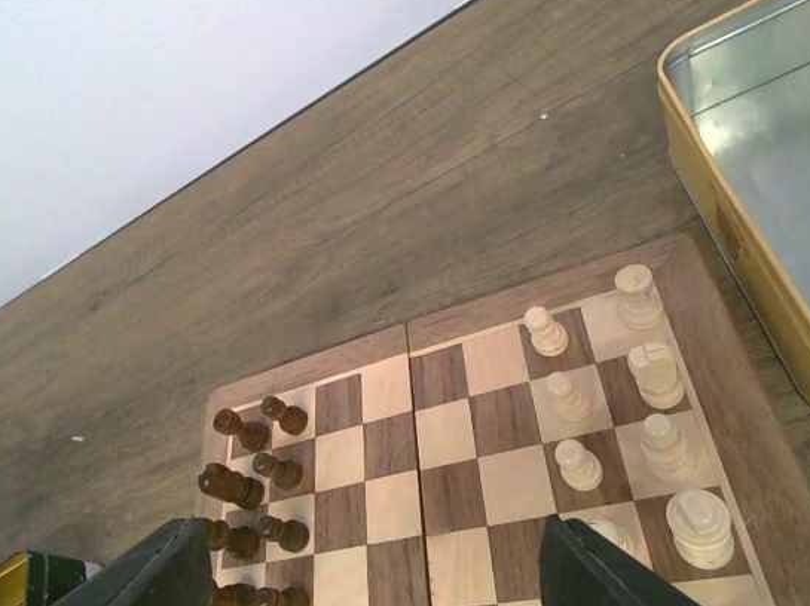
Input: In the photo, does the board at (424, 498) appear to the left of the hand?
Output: no
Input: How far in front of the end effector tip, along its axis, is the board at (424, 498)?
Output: 14 centimeters more.
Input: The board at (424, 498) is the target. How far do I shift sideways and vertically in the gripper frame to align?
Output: The gripper should go 2 centimeters to the right and 10 centimeters down.
